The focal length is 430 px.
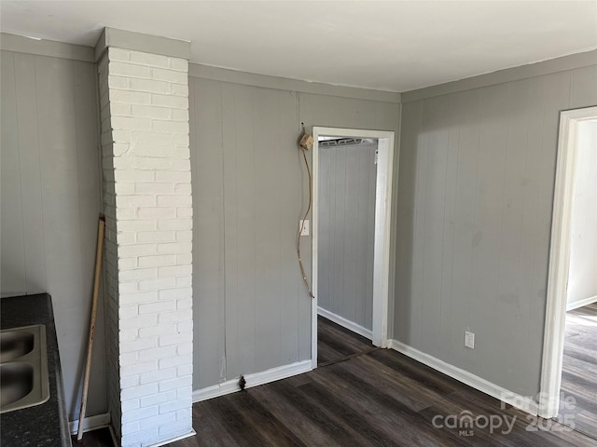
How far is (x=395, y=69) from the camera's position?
2830 millimetres

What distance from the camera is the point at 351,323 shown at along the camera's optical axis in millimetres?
4281

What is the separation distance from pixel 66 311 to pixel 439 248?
260cm

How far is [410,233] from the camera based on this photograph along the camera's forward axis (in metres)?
3.57

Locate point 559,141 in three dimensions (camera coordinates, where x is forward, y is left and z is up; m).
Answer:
(2.56, -1.56, 0.49)

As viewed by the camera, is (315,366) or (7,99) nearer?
(7,99)

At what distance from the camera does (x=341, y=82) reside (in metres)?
3.21

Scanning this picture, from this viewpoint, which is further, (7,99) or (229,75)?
(229,75)

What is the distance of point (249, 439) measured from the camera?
2.53m

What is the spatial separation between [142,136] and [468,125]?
2221mm

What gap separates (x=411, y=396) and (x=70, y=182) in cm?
260

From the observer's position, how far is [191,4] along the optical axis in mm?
1788

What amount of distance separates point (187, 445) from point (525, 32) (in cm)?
285

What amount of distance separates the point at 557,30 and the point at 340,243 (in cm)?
268

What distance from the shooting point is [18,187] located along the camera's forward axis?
2.28 metres

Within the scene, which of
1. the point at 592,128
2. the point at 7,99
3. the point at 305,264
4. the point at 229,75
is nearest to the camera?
the point at 7,99

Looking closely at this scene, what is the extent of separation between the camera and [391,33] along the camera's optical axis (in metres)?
2.11

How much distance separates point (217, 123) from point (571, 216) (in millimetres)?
2267

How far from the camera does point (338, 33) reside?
6.97ft

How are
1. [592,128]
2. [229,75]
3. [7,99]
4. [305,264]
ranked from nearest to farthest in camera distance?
1. [7,99]
2. [229,75]
3. [305,264]
4. [592,128]

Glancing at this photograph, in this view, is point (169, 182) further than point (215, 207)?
No

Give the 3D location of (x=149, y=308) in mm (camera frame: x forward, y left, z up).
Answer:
(2316, 804, -461)

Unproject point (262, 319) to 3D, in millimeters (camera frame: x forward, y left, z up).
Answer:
(3152, 264, -710)
